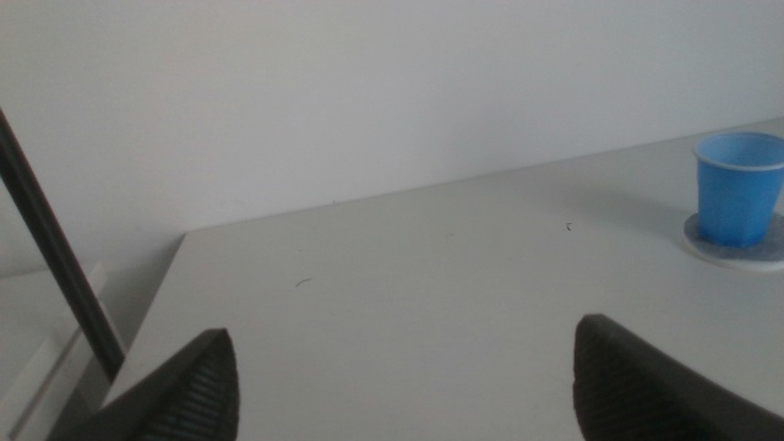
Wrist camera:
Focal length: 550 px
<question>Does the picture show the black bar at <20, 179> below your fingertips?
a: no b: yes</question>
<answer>a</answer>
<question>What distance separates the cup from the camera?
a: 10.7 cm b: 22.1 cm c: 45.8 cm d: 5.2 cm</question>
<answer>c</answer>
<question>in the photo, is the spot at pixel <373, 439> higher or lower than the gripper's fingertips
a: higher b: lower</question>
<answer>b</answer>
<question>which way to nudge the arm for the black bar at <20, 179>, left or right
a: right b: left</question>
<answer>b</answer>
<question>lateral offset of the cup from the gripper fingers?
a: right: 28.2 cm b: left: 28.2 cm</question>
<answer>a</answer>
